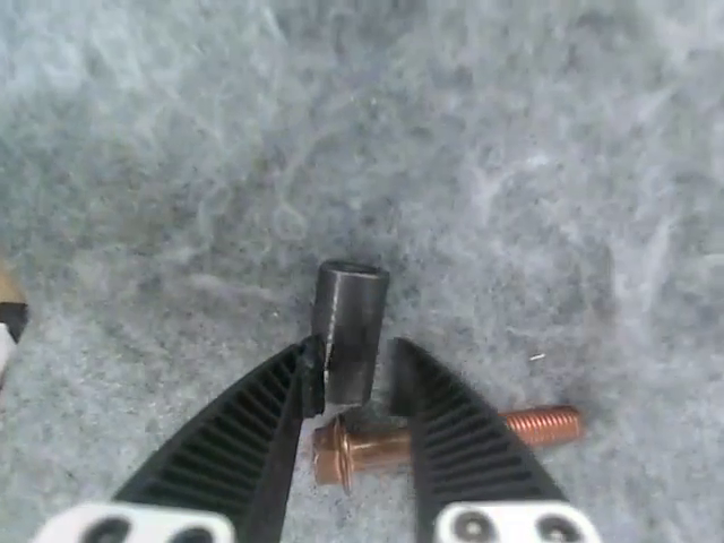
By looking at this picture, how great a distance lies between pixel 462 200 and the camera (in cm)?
13.5

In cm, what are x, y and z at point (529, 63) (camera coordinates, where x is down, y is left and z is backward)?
(-5.3, -4.0, -13.0)

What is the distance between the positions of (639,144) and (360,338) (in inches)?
3.50

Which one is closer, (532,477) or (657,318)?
(532,477)

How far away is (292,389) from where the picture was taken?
11.2 centimetres

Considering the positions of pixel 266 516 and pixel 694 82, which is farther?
pixel 694 82

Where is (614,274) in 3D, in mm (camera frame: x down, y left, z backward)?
(1, -66, -139)

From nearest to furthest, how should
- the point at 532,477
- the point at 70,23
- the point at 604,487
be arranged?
the point at 532,477 < the point at 70,23 < the point at 604,487

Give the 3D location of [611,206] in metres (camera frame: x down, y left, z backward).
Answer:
(-0.018, -0.063, -0.136)

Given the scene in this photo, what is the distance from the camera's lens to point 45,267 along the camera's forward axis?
0.445 feet

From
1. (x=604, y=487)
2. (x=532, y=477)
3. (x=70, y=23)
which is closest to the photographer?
(x=532, y=477)

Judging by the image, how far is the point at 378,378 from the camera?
0.143m

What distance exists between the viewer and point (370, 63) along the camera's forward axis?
0.429ft

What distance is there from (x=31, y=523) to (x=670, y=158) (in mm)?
204

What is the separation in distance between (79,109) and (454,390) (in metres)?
0.116

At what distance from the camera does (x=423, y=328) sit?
140mm

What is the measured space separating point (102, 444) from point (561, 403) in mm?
129

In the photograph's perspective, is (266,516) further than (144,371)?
No

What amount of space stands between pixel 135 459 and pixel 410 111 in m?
0.122

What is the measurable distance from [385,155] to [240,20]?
1.94 inches

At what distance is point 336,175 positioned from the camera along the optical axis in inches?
5.30

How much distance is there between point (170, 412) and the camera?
142mm

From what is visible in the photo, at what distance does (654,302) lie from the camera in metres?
0.140
